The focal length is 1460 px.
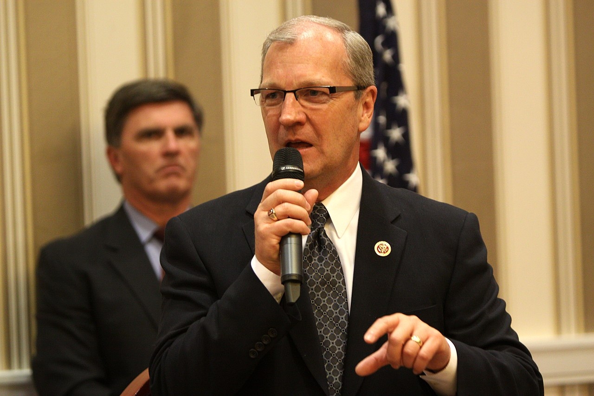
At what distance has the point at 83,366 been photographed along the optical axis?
623 centimetres

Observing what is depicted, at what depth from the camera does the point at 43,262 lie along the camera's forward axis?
6.68 meters

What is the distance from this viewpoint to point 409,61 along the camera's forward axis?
777cm

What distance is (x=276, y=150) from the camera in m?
3.73

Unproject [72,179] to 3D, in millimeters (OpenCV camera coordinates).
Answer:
(-1093, -90, 7117)

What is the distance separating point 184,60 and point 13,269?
1338mm

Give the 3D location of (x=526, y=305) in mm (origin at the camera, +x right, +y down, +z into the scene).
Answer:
(1238, 581, 7895)

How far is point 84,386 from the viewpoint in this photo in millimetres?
6121

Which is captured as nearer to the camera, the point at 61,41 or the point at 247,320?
the point at 247,320

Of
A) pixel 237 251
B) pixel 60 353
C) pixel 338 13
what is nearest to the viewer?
pixel 237 251

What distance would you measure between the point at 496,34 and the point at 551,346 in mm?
1699

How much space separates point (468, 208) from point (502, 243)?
11.5 inches

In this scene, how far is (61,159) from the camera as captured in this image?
7.07m

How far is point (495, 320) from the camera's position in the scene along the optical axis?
3.76 metres

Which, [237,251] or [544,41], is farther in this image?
[544,41]

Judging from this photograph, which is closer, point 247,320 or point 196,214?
point 247,320

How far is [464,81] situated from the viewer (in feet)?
25.7

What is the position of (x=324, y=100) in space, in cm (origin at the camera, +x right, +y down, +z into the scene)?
(7, -25, 376)

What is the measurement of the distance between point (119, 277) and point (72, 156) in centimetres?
85

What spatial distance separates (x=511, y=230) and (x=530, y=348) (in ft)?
2.15

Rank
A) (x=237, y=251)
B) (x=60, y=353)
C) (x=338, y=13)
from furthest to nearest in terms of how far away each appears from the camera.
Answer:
(x=338, y=13)
(x=60, y=353)
(x=237, y=251)

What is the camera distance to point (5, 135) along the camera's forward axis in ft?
22.7

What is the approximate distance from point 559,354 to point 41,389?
2.90m
